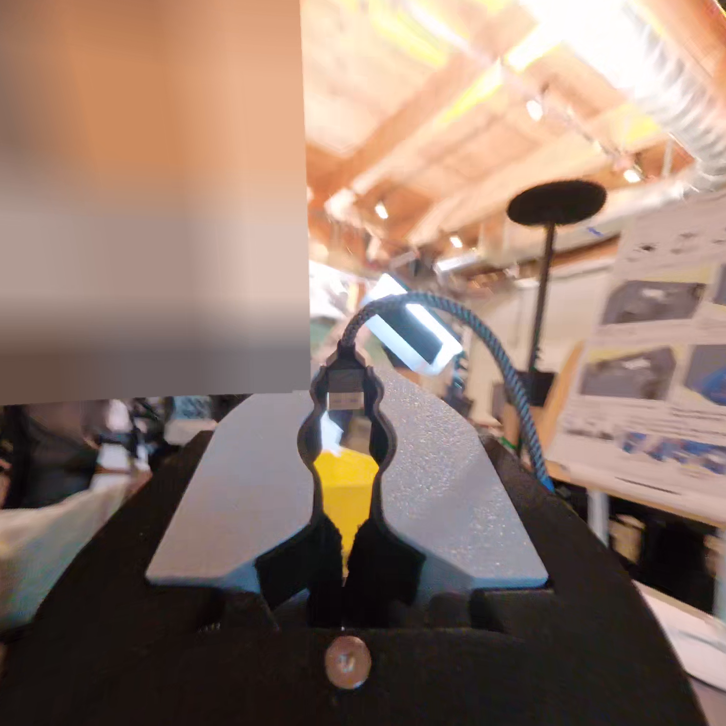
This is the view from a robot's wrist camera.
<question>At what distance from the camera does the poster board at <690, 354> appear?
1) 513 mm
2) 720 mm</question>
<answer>1</answer>
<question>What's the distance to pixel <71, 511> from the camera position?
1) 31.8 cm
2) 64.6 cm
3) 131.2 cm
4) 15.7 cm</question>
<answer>1</answer>
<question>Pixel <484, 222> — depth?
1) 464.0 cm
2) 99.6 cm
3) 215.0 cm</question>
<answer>1</answer>
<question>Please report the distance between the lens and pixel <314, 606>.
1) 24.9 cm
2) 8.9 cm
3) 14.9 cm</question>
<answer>1</answer>
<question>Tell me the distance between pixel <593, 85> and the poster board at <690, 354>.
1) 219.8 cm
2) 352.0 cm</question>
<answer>2</answer>
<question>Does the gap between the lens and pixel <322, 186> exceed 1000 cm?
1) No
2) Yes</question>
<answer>1</answer>
